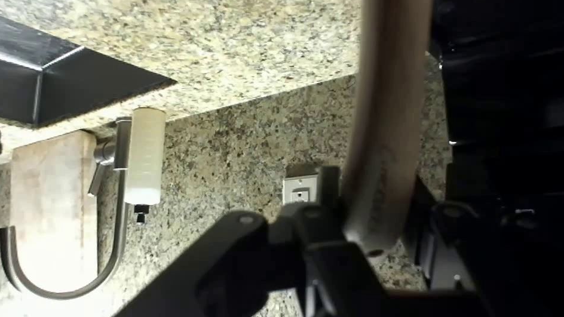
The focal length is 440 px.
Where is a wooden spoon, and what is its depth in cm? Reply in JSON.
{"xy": [395, 73], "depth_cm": 13.0}
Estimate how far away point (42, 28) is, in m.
0.530
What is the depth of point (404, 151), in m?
0.137
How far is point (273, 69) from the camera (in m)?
0.643
